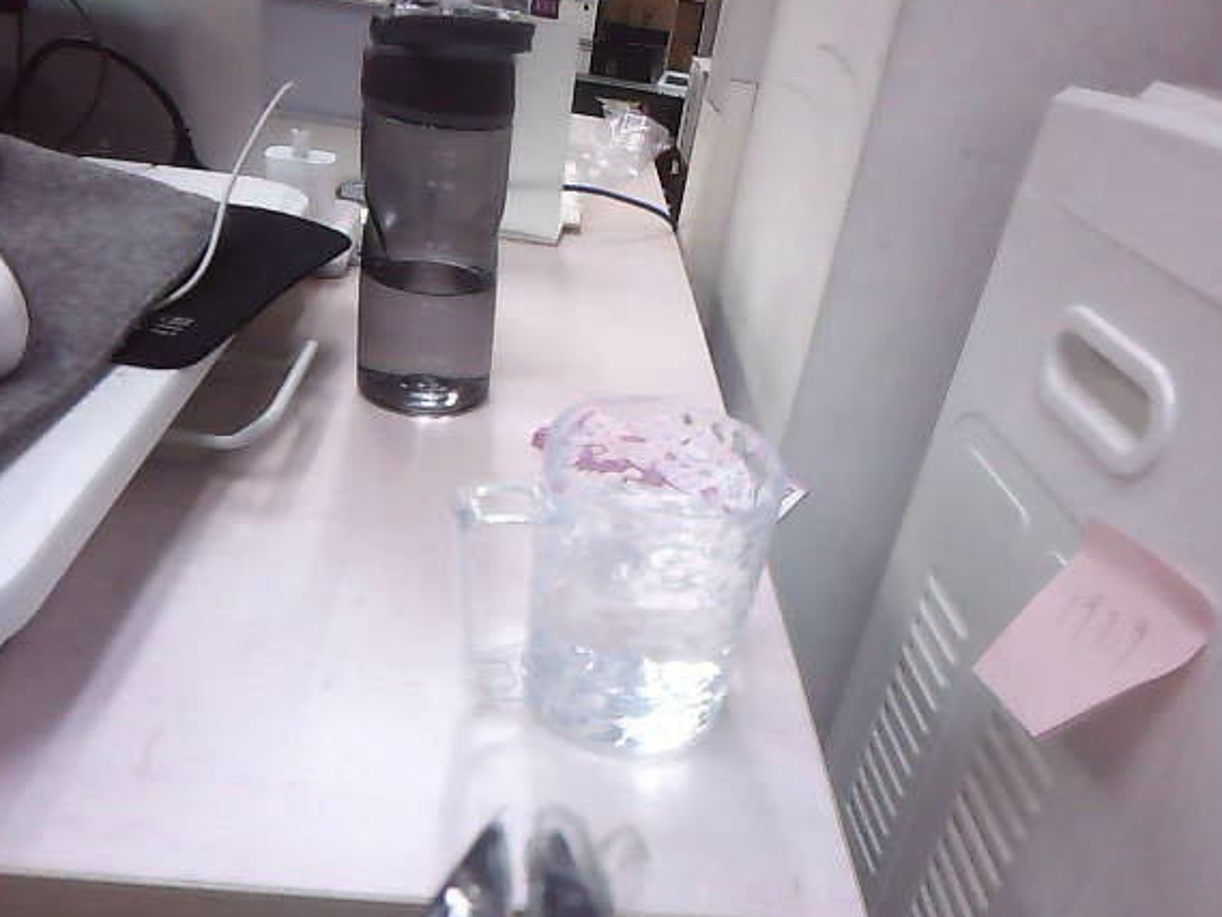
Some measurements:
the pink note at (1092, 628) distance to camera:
34.7 centimeters
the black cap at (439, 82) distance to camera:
43.3 centimeters
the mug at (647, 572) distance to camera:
28.7 centimeters
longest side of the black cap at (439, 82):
6.6 centimeters
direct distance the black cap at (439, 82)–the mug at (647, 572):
26.3 centimeters
